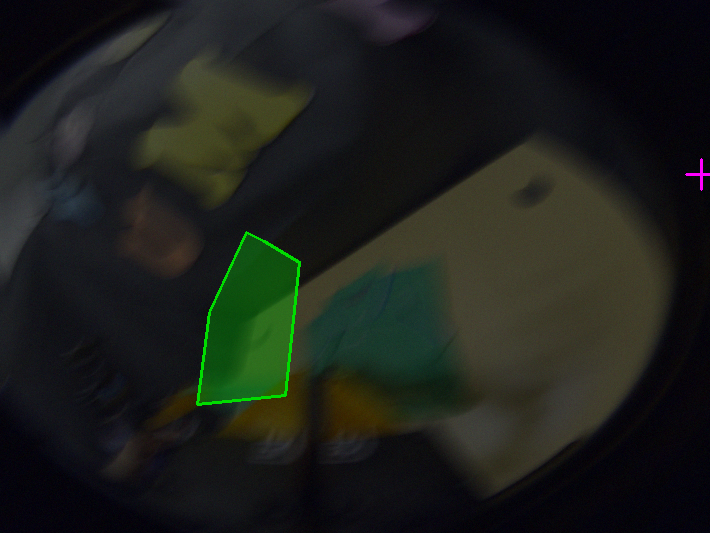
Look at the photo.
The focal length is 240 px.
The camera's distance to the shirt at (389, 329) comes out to 40.6 cm.
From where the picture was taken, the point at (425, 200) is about 51.9 cm away.
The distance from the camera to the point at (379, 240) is 58.5 cm.
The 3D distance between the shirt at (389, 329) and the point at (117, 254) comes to 97.2 cm.
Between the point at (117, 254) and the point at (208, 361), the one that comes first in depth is the point at (117, 254).
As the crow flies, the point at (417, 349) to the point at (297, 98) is 52.5 cm.
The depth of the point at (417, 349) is 34.4 cm.
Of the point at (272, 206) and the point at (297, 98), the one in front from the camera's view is the point at (297, 98).
